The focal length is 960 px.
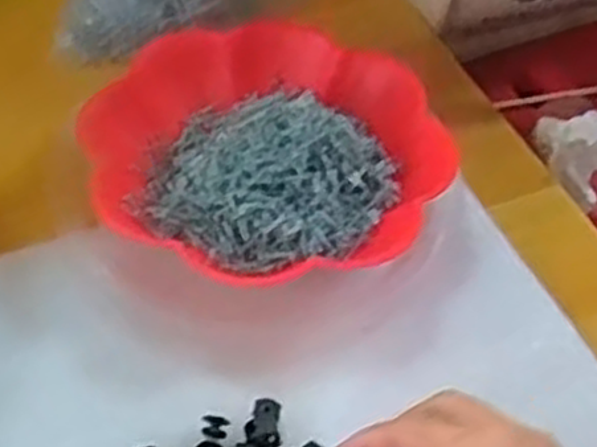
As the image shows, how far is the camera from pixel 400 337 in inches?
21.07

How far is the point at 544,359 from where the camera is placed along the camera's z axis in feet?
1.754

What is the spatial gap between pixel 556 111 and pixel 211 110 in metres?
0.246

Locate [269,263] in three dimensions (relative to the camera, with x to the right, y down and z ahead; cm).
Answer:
(-1.7, 2.3, 53.7)

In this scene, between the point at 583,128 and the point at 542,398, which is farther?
the point at 583,128

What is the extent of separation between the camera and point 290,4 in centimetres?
72.7

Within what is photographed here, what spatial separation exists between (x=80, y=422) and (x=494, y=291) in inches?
9.68

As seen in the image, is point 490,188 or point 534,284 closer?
point 534,284

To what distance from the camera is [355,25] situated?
72.8 centimetres

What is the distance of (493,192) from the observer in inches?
26.22

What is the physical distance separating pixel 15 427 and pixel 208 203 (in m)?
0.165

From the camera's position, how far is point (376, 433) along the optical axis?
431mm

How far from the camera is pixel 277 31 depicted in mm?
635

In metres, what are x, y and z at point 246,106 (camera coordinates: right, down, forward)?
(-0.032, -0.071, 0.591)

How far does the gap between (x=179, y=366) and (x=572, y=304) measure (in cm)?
26.5

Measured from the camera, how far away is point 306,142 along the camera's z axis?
0.558 m

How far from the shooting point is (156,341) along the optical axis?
1.708 feet

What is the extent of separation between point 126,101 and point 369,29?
22.6 centimetres

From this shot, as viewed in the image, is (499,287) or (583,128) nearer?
(499,287)

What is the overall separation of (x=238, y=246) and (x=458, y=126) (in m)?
0.222

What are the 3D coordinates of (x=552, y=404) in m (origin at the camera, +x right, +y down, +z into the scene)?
(0.136, 0.098, 0.519)
